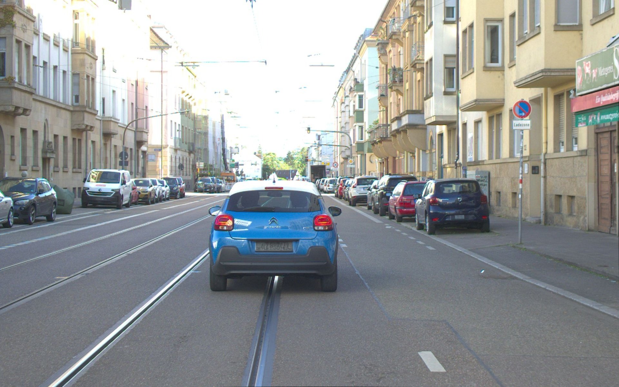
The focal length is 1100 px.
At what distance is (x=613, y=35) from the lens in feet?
87.0

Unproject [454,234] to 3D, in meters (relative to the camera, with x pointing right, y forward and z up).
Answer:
(4.16, 31.23, -1.26)

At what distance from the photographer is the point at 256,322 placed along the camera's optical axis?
12118 mm

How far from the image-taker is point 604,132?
27.6m

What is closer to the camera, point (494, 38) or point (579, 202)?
point (579, 202)

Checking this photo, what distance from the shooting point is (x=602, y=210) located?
27.6 m

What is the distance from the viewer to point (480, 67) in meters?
40.5

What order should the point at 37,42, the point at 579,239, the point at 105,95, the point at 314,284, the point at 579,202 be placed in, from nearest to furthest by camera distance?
the point at 314,284 → the point at 579,239 → the point at 579,202 → the point at 37,42 → the point at 105,95

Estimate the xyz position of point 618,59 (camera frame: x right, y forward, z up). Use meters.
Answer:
(6.23, 22.10, 2.58)

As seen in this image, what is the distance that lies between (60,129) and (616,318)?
47.4m

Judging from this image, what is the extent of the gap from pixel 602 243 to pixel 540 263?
446 cm

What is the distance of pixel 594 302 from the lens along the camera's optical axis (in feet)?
47.7

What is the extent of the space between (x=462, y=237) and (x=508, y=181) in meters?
11.1

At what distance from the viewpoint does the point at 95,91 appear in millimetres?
62840

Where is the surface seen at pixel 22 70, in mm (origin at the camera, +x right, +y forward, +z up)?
(-12028, 46623, 4984)

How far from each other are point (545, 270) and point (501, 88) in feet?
66.5

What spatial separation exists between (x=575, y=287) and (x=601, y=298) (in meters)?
1.59

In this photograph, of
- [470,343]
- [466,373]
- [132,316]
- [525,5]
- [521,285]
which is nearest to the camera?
[466,373]

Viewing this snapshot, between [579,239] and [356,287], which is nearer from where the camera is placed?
[356,287]

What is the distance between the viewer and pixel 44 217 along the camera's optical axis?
3713 centimetres

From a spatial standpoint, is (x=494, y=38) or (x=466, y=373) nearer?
(x=466, y=373)

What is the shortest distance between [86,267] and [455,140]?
3678 cm

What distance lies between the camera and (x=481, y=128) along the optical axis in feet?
151
